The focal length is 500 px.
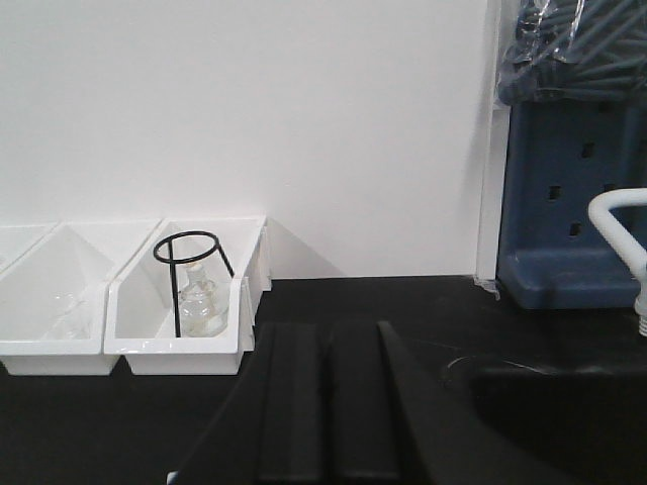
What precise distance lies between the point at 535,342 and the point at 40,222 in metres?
0.717

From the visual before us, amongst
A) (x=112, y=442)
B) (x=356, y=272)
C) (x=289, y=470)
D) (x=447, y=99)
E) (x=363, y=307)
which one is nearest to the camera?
(x=289, y=470)

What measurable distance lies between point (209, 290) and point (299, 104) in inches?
10.71

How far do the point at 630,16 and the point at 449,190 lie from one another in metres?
0.283

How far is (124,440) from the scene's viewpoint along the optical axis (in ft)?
1.713

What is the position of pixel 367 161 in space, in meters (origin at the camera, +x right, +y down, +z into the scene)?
(0.061, -0.090, 0.690)

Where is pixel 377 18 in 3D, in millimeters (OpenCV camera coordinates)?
(66, -253, 613)

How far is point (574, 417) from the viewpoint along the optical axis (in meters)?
0.518

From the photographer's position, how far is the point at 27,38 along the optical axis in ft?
2.125

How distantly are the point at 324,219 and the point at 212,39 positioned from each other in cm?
28.3

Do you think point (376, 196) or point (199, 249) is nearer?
point (199, 249)

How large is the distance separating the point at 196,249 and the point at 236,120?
180 mm

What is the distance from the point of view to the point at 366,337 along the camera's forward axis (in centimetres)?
10.9

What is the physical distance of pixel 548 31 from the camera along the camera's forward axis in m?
0.530

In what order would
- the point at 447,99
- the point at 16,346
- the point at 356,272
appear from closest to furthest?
the point at 16,346 → the point at 447,99 → the point at 356,272

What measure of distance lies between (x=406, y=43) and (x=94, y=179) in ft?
1.552

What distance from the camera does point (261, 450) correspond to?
74 millimetres

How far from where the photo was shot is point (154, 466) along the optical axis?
0.491 meters

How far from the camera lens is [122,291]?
594 millimetres

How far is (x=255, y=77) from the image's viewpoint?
2.136 ft

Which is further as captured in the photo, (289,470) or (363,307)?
(363,307)

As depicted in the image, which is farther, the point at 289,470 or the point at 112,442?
the point at 112,442

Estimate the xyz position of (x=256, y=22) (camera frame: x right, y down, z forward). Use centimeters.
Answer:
(-8.3, -25.2, 62.2)
